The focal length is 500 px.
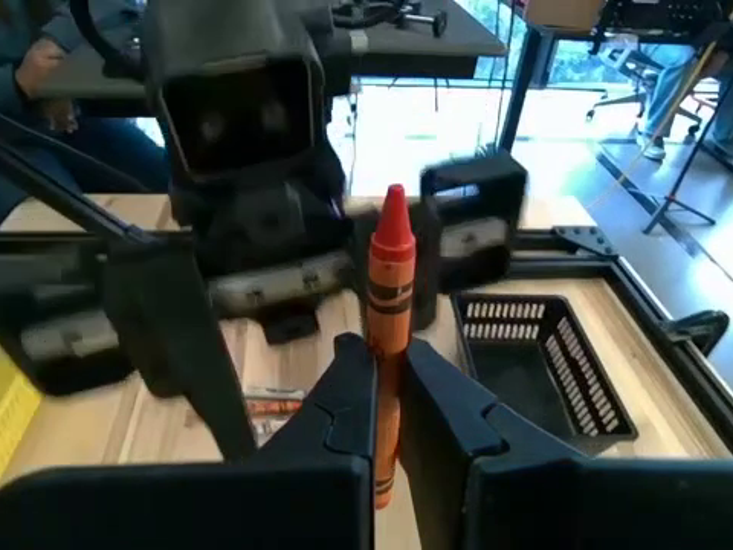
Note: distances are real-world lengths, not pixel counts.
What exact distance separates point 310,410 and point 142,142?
880mm

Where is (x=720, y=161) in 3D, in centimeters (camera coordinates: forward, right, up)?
(297.4, 208.2, 67.1)

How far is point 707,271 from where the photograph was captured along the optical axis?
6.915 feet

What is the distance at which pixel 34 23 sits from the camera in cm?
104.3

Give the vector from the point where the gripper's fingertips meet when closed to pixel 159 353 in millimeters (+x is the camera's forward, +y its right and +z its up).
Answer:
(37, -69, -5)

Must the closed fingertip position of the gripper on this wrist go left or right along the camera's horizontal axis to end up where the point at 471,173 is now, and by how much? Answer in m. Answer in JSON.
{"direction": "right", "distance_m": 0.029}

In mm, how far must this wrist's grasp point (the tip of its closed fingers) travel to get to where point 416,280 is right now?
63

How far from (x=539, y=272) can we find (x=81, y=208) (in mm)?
490

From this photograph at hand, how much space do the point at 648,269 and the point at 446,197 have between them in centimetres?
222.6

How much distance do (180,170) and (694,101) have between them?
3.55m

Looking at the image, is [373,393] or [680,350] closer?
[373,393]

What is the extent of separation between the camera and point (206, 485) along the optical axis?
34 millimetres

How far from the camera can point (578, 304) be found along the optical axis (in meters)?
0.55

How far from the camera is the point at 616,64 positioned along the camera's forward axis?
3297 millimetres

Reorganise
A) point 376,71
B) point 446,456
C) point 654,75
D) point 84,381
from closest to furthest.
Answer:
1. point 446,456
2. point 84,381
3. point 376,71
4. point 654,75

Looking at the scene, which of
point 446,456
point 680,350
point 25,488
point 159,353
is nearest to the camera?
point 25,488

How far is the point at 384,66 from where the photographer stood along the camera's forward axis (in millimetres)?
835

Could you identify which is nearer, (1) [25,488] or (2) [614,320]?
(1) [25,488]

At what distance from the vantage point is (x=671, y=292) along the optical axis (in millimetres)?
1979

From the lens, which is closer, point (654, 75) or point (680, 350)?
point (680, 350)

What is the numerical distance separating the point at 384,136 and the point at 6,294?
2734 millimetres

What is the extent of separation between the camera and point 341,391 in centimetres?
7.8

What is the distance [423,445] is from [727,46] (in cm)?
249.6

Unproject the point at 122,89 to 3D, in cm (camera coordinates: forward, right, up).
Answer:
(79.1, -39.9, 30.4)

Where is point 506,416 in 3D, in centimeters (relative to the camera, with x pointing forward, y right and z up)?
(7.1, 2.0, -2.0)

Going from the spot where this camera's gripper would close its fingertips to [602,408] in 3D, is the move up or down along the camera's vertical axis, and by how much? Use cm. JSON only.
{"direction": "down", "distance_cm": 8.7}

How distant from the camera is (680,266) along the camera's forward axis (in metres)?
2.12
